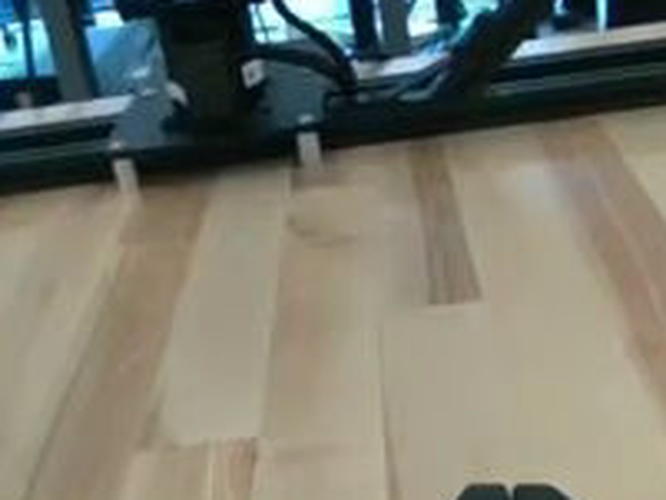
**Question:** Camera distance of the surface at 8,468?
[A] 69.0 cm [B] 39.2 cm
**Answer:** [B] 39.2 cm

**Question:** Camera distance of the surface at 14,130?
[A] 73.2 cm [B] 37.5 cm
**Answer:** [A] 73.2 cm

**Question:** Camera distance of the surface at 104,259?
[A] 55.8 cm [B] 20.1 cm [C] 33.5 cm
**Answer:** [A] 55.8 cm

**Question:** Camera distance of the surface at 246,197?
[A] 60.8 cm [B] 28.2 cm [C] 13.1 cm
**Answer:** [A] 60.8 cm

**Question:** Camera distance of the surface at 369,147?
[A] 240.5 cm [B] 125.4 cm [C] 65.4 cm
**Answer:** [C] 65.4 cm

